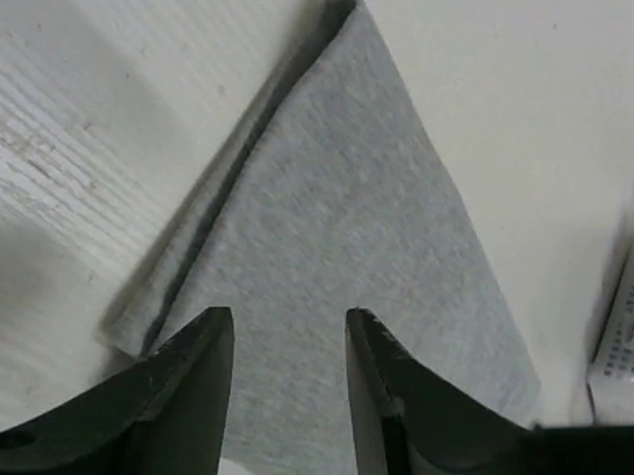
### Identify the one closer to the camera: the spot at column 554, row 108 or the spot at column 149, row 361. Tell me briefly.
The spot at column 149, row 361, by the look of it.

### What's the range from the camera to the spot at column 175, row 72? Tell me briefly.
172mm or so.

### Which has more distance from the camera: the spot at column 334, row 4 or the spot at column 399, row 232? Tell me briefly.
The spot at column 399, row 232 is farther.

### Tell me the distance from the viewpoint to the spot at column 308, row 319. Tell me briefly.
243mm or so.

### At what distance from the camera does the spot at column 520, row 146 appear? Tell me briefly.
Somewhere near 405mm.

